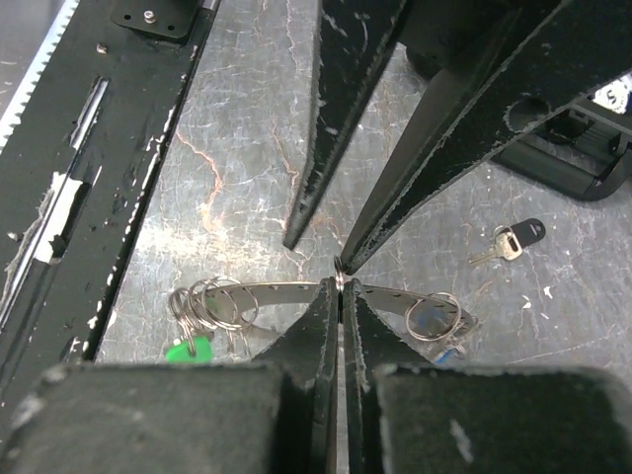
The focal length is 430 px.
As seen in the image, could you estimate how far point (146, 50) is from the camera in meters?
0.405

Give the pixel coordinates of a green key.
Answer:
(189,350)

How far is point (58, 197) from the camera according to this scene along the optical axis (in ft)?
1.151

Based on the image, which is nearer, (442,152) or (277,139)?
(442,152)

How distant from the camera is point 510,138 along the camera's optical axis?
0.316 ft

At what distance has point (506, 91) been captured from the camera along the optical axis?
8.8 centimetres

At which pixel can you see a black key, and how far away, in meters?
(525, 231), 0.378 meters

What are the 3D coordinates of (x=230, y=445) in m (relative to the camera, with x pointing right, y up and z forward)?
(-0.006, -0.015, 0.030)

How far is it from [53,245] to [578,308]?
43.6 cm

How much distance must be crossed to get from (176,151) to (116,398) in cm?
36.8

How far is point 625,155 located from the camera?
360 millimetres

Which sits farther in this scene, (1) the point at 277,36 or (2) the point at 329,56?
(1) the point at 277,36

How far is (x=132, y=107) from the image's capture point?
0.385 metres

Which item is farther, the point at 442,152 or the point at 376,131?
the point at 376,131

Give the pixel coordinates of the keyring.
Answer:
(270, 290)

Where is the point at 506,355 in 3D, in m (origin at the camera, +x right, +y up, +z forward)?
(0.157, -0.097, 0.341)

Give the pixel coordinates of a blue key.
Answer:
[444, 353]

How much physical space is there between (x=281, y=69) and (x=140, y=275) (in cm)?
23.0

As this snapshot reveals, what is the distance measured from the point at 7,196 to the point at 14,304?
87 mm

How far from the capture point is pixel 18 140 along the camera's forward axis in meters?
0.362

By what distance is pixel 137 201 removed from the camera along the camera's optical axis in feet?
1.173
